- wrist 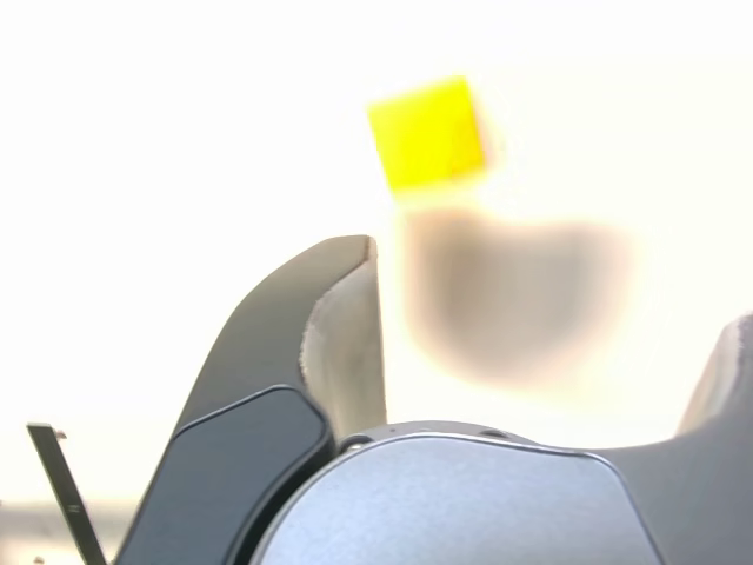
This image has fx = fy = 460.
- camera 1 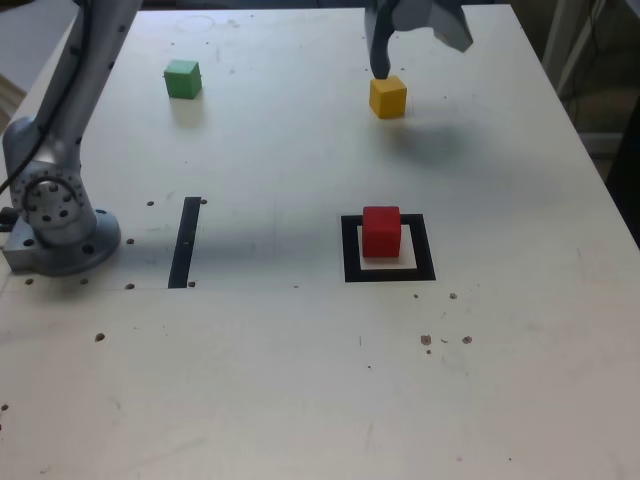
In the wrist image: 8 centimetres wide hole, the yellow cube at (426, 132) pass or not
Yes

